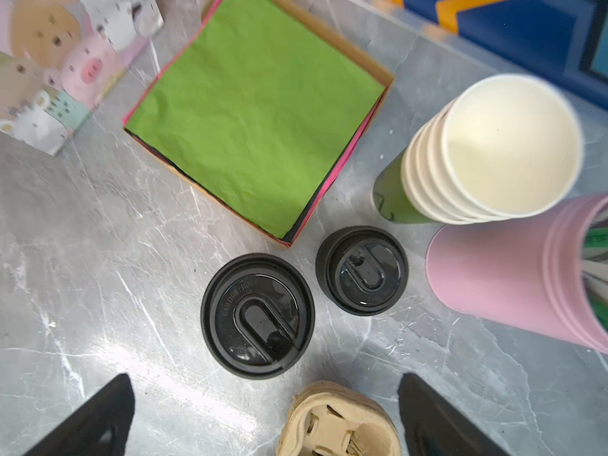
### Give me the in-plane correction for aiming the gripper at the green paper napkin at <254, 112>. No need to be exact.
1in to the left / 3in up

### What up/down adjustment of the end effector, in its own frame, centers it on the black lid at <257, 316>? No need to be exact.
2in down

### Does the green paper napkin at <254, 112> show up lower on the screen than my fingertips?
no

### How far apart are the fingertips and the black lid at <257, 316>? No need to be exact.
about 4in

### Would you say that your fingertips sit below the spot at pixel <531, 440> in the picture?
no

